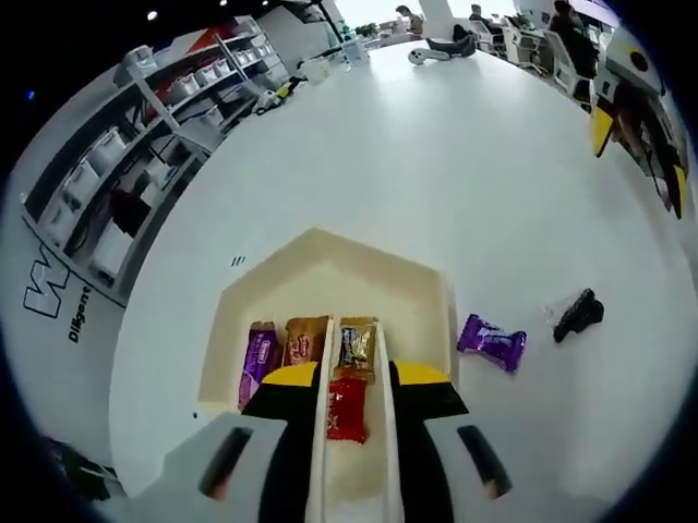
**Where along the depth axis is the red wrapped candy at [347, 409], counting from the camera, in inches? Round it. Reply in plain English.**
Roughly 5 in from the viewpoint.

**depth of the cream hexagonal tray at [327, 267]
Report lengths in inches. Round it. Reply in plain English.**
It's 7 in away.

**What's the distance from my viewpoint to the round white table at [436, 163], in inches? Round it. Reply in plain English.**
Looks like 9 in.

